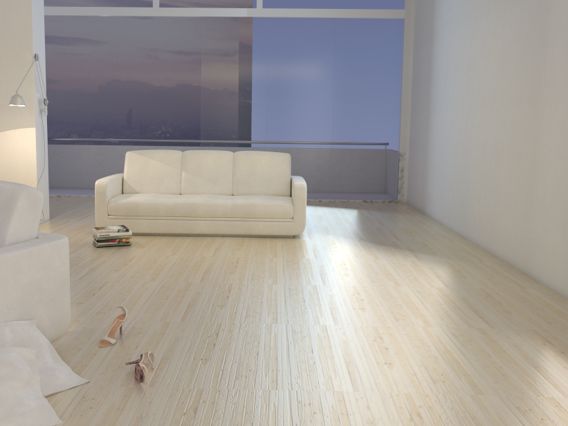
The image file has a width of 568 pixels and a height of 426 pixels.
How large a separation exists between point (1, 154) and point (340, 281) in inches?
169

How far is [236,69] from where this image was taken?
9121mm

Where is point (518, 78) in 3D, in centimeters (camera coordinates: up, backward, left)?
(111, -512, -194)

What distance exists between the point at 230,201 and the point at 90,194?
406 cm

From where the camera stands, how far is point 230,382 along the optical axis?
274 centimetres

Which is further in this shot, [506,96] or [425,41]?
[425,41]

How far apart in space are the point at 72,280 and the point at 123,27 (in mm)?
10725

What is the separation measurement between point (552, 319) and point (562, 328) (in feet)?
0.60

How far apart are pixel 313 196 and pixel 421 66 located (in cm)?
247

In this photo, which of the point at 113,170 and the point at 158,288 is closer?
the point at 158,288

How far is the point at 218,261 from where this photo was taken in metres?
5.18

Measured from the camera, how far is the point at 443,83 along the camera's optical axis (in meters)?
7.41

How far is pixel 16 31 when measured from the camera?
6492 millimetres

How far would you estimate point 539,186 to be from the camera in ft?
15.4

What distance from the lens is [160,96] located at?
1464 cm

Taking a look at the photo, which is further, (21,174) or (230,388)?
(21,174)

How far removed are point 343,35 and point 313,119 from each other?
130 centimetres

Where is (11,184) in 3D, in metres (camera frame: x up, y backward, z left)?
(0.13, -2.90, 1.31)

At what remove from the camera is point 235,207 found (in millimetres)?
6218

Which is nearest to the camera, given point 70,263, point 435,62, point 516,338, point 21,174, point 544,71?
point 516,338

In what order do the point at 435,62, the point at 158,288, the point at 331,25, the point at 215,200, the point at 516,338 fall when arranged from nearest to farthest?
the point at 516,338 → the point at 158,288 → the point at 215,200 → the point at 435,62 → the point at 331,25

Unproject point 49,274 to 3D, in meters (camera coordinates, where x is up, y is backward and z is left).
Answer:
(-0.29, -2.88, 1.11)

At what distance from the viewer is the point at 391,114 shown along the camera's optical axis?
9251 millimetres
